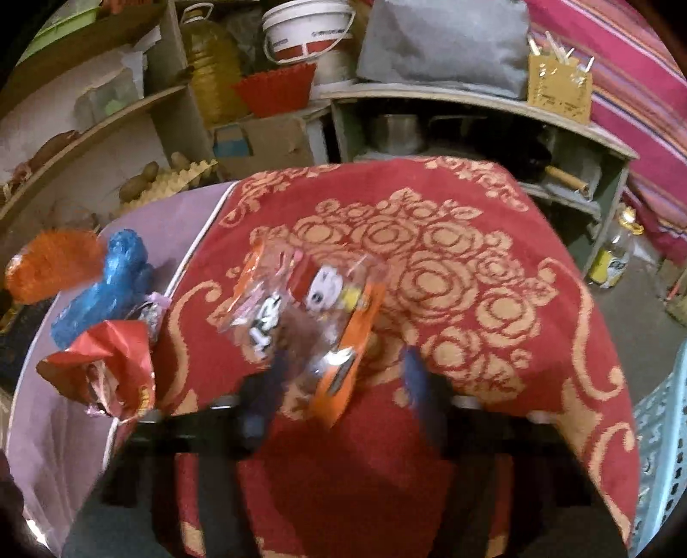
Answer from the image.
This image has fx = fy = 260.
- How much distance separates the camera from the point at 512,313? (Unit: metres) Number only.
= 0.135
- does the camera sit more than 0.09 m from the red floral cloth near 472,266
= yes
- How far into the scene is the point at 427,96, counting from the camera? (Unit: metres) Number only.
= 0.436
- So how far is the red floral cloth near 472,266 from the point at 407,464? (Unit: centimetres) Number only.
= 13.0
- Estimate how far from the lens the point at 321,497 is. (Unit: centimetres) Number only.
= 8.9
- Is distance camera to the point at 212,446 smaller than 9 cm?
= yes
